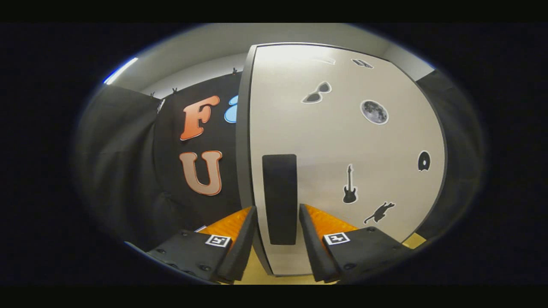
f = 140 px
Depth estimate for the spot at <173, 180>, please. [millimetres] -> 683 millimetres
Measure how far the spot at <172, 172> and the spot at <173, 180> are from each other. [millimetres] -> 55 millimetres
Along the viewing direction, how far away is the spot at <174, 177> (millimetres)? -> 684 millimetres
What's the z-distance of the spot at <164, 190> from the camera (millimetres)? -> 675 millimetres
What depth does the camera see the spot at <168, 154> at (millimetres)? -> 691 millimetres
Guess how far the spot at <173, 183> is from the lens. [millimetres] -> 682 millimetres
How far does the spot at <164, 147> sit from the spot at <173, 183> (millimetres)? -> 273 millimetres
